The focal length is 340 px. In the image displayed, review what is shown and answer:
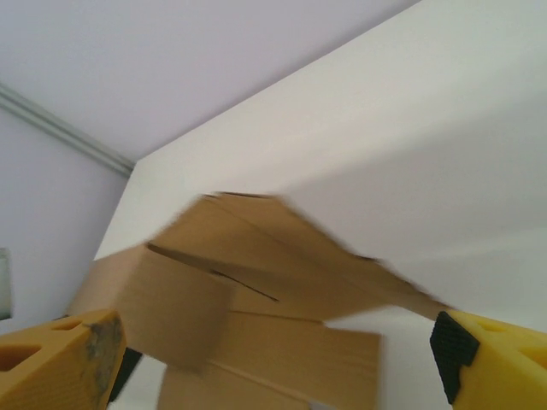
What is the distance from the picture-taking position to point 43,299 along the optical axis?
2.170ft

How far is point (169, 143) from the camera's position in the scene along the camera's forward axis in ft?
2.363

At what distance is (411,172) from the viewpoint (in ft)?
0.926

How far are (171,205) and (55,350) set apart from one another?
0.514 metres

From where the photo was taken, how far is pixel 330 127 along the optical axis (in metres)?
0.383

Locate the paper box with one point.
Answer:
[256,282]

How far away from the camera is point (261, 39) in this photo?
1.577 ft

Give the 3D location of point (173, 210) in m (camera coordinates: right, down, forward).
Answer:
(-0.169, 0.010, 0.552)

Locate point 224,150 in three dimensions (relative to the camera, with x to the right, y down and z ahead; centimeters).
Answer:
(-8.1, -8.6, 53.3)

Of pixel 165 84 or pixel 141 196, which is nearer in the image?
pixel 165 84

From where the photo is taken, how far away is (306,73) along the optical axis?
47.7cm

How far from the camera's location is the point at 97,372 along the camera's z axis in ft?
0.273

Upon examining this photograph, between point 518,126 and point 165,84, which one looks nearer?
point 518,126

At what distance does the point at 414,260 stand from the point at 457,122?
123 mm

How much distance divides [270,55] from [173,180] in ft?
0.910

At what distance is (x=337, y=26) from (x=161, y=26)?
0.838 ft

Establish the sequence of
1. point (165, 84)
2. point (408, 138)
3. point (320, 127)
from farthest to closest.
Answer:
point (165, 84), point (320, 127), point (408, 138)

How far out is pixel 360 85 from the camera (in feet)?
1.260
